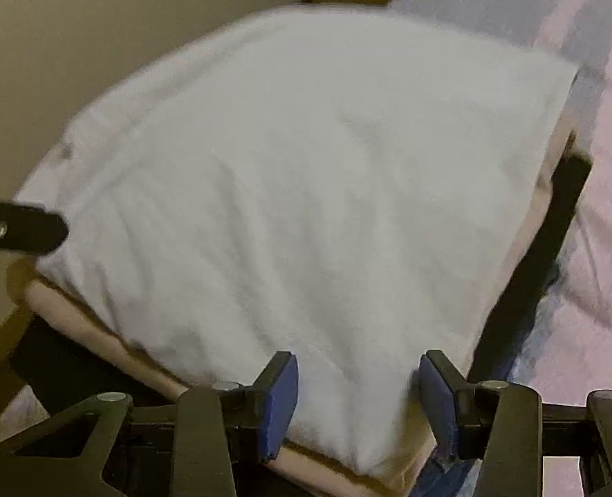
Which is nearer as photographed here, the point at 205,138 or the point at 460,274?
the point at 460,274

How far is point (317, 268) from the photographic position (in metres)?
0.188

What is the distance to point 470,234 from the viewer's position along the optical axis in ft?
0.620

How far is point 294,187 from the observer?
206 millimetres

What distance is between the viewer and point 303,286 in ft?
0.607

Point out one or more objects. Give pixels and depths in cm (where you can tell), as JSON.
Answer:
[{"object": "folded white garment", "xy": [299, 175], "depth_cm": 20.9}, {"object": "beige garment", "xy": [78, 314]}]

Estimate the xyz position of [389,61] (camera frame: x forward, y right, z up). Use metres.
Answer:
(0.250, 0.042, 0.096)

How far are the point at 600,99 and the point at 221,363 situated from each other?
509 millimetres

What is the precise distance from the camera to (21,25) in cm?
95.7

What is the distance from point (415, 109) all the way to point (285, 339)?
12.1 centimetres

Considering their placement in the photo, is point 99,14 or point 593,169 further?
point 99,14

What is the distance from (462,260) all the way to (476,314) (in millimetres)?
21

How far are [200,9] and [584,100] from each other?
45.10 inches

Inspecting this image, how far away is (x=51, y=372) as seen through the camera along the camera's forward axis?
0.729ft

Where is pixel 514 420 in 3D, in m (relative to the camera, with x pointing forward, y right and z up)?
(0.080, 0.035, -0.030)

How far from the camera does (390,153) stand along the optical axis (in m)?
0.212

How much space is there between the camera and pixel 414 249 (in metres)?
0.189

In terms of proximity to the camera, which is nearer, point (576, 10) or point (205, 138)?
point (205, 138)
